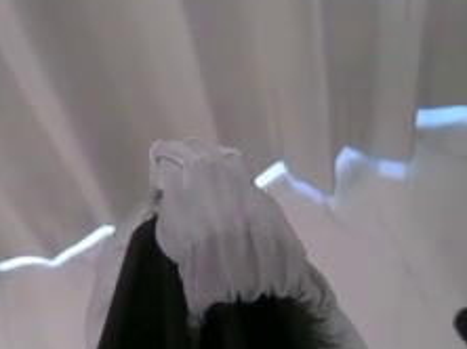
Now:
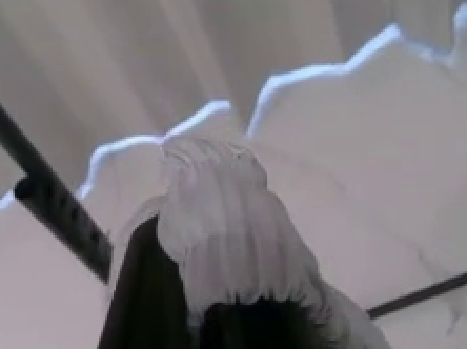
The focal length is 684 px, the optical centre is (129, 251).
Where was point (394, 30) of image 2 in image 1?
[281, 167]
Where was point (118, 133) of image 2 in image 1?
[6, 253]
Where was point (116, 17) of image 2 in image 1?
[3, 151]
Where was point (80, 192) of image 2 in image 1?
out of view
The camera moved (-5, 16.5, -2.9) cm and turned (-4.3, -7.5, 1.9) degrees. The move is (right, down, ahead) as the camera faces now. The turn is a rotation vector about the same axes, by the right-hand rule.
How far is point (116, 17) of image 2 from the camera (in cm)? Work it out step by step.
In image 1: (3, 151)
Lens distortion: small
Without the rotation = (3, 151) rotated by (4.3, 7.5, -1.9) degrees = (89, 103)
Shift in y = 103 - 17 = 86 px
Pixels from centre = 103 - 251 = -148 px
Depth = (focal length × move down - pixels from centre × move ahead) / shift = (684 × 16.5 - (-148) × (-2.9)) / 86 = (11286 - 429.2) / 86 = 10856.8 / 86 = 126.2 cm
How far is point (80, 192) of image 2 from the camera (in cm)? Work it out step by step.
In image 1: out of view, so can't triangulate
Estimated depth ≈ 154.5 cm
